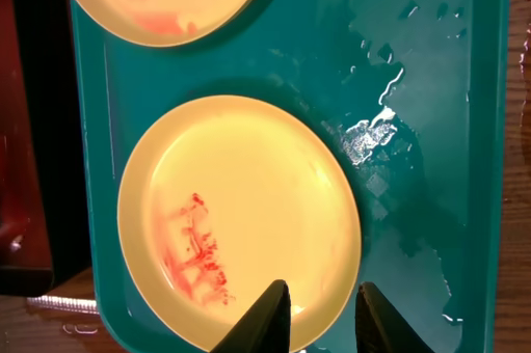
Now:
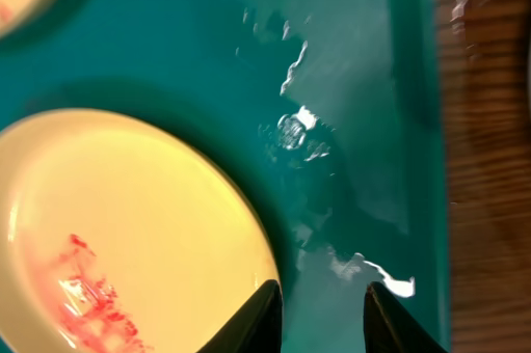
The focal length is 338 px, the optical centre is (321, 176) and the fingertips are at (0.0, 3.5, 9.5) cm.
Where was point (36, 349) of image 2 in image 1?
[150, 287]
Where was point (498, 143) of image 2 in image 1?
out of view
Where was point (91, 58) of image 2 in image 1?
[246, 63]
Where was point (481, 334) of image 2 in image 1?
[519, 323]
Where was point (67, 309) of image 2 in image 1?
[173, 255]
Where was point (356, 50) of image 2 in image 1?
[442, 77]
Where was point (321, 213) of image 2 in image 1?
[398, 198]
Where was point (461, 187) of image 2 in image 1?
[513, 190]
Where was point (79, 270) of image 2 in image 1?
[192, 223]
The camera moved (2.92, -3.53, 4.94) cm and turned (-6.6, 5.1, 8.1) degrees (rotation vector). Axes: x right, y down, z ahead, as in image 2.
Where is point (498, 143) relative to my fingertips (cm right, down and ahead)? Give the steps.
Match in image 1: out of view, so can't triangulate
Estimated depth ≈ 15.2 cm
Right of the camera = (x - centre x) * depth / focal length = (498 - 321) * 15.2 / 338 = 8.0 cm
Down from the camera = (y - centre y) * depth / focal length = (143 - 176) * 15.2 / 338 = -1.5 cm
Offset = (right, down, depth) - fingertips = (8.0, -1.5, 15.2) - (0.0, 3.5, 9.5) = (8.0, -5.0, 5.7) cm
Would the fingertips close on that exact spot? no
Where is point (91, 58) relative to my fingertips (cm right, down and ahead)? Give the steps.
Match in image 1: (246, 63)
Lens distortion: small
Corrected for the turn = (246, 63) rotated by (6.6, -5.1, -8.1) degrees = (190, 29)
Parallax in x = 190 - 91 = 99 px
Pixels from centre = 190 - 321 = -131 px
Depth = (focal length * move right - pixels from centre * move ahead) / parallax = (338 * 2.92 - (-131) * 4.94) / 99 = (986.96 - (-647.14)) / 99 = 1634.1 / 99 = 16.5 cm
Right of the camera = (x - centre x) * depth / focal length = (91 - 321) * 16.5 / 338 = -11.2 cm
Down from the camera = (y - centre y) * depth / focal length = (58 - 176) * 16.5 / 338 = -5.8 cm
Offset = (right, down, depth) - fingertips = (-11.2, -5.8, 16.5) - (0.0, 3.5, 9.5) = (-11.2, -9.3, 7.0) cm
Would the fingertips close on that exact spot? no
